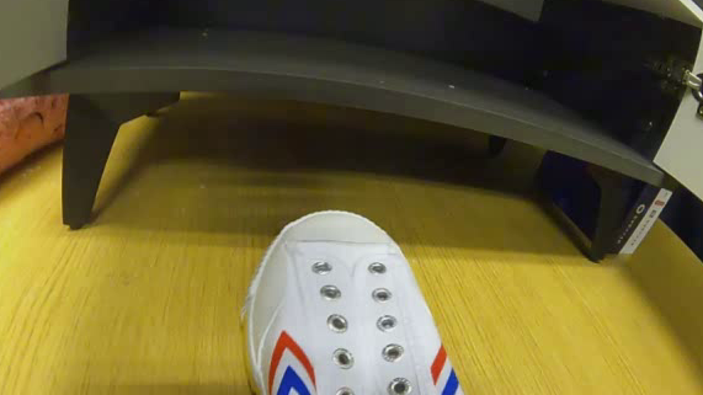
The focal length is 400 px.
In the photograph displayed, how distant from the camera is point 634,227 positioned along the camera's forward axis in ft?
1.121

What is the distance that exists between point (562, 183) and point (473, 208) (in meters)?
0.143

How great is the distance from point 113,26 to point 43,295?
0.238m

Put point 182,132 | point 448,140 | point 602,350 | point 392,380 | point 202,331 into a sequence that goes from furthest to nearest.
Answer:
point 448,140 > point 182,132 > point 602,350 > point 202,331 > point 392,380

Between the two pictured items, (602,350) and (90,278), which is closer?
(90,278)

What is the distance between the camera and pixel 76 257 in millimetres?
196

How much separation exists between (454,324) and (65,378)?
8.49 inches

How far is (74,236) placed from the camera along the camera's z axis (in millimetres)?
210

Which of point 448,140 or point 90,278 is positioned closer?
point 90,278

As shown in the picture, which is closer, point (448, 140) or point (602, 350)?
point (602, 350)

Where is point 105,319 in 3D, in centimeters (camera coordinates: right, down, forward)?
(-12.7, 6.7, 16.4)

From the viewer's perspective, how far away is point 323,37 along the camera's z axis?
383 mm

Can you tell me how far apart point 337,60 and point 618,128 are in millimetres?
281

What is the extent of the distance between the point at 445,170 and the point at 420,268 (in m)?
0.184

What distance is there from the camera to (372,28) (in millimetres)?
429

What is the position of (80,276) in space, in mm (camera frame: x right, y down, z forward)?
(-156, 46, 184)

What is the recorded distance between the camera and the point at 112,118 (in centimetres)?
20.8

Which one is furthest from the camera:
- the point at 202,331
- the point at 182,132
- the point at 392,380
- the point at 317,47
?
the point at 182,132

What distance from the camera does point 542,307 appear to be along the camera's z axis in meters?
0.250

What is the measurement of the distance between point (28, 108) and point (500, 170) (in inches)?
19.89

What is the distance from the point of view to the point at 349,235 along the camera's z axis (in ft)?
0.648

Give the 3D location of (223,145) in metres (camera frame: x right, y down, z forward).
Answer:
(-0.119, -0.059, 0.357)

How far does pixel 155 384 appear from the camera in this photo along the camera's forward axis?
0.141 metres
